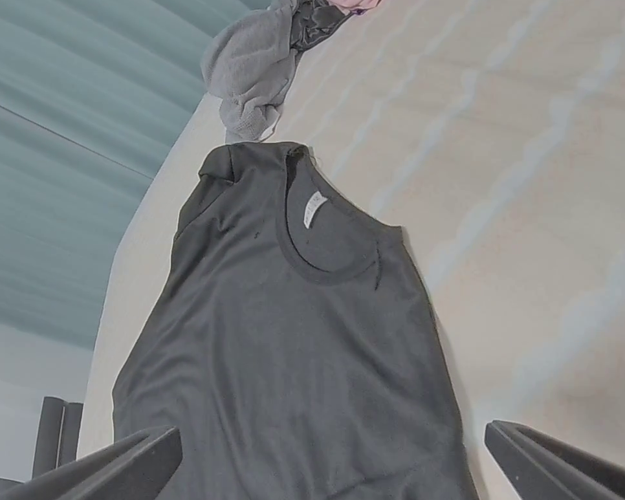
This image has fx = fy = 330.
**Question:** closest to cam between point (552, 489) and point (565, 235)?
**Answer:** point (552, 489)

**Question:** For this image, determine the depth of point (30, 110). Measure in cm.
**Answer:** 127.3

**Question:** Let me know the depth of point (261, 114). Measure in cm.
**Answer:** 44.9

**Question:** Length of the straight line joining point (30, 110) and point (523, 350), in cm?
**Answer:** 199.2

**Question:** Point (435, 68) closer than 10 centimetres to the lens?
**Answer:** Nope.

**Question:** Let me know whether point (548, 217) is farther from the camera than 6 centimetres.
**Answer:** Yep.

**Question:** How far does point (523, 350) lie from the point of view of this shot, in cm?
**Answer:** 12.7

